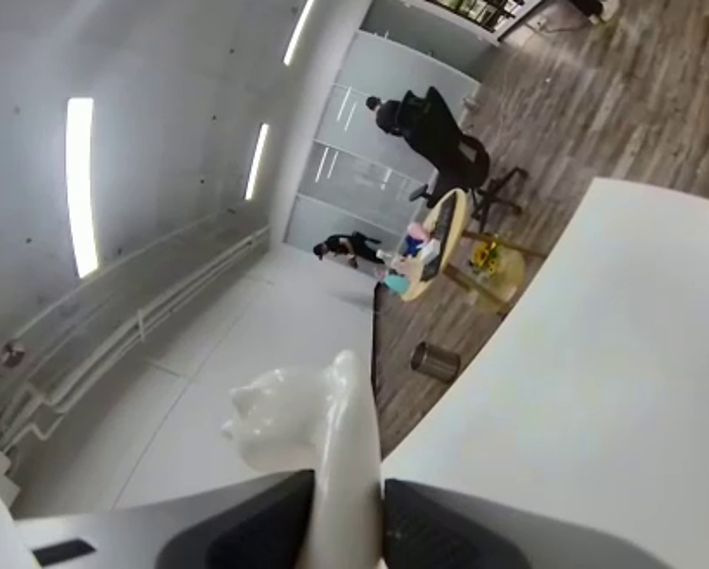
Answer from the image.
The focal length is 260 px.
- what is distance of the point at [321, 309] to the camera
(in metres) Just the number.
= 4.51
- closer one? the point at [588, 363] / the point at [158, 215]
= point at [588, 363]
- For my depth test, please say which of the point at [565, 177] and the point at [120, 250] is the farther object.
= point at [120, 250]
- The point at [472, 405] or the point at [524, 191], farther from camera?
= point at [524, 191]
